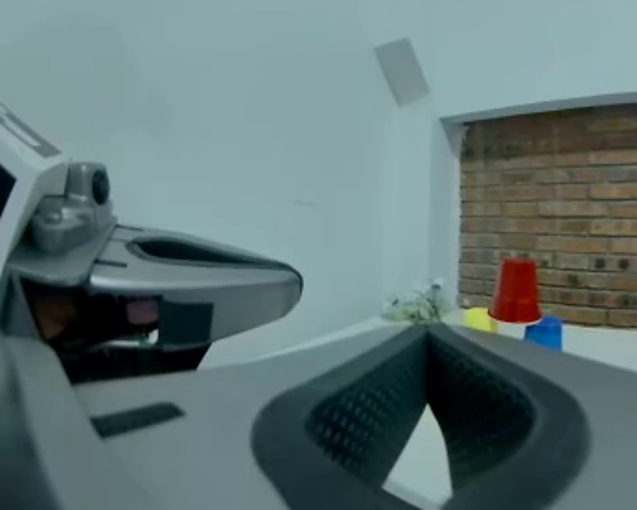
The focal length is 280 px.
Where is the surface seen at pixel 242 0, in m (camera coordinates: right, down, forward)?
(-0.245, -0.589, 0.543)

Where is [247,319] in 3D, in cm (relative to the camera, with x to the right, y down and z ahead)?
(-3.6, 3.2, 14.8)

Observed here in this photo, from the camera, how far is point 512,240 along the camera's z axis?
80.1 centimetres

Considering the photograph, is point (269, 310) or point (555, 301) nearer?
point (269, 310)

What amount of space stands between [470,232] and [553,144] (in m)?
0.45

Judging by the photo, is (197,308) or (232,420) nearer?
(232,420)

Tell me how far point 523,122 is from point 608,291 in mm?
667

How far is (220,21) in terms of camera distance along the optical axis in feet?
1.75

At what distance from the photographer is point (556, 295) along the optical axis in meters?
0.70

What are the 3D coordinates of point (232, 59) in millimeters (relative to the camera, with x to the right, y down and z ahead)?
(-230, -426, 574)

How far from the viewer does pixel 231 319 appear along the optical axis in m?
0.14

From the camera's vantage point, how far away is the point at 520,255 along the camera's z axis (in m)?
0.79

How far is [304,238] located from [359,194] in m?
0.24

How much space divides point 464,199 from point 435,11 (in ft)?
2.55

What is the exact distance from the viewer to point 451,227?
94.6cm

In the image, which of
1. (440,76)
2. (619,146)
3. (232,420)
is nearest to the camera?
(232,420)

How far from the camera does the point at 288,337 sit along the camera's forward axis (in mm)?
751

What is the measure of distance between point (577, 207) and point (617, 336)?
0.44 m

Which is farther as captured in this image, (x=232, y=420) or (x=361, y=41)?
(x=361, y=41)

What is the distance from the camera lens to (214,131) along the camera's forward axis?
589mm

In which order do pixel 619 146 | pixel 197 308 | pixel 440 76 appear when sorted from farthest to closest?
pixel 440 76 > pixel 619 146 > pixel 197 308

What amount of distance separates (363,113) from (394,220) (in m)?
0.38

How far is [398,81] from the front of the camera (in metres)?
0.83
